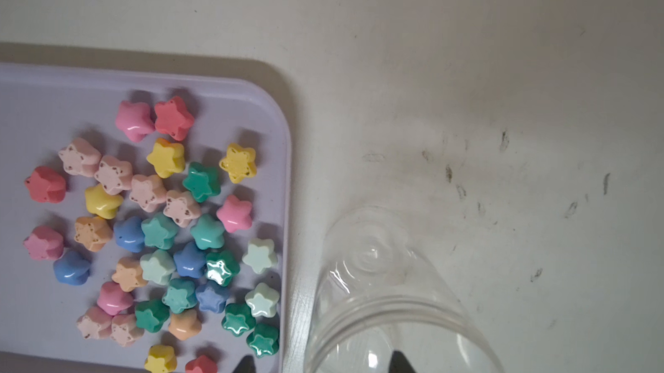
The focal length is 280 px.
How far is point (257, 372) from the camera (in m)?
0.228
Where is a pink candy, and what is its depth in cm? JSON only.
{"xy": [42, 243], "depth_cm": 20.2}
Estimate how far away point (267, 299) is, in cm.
19.9
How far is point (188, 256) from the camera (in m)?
0.198
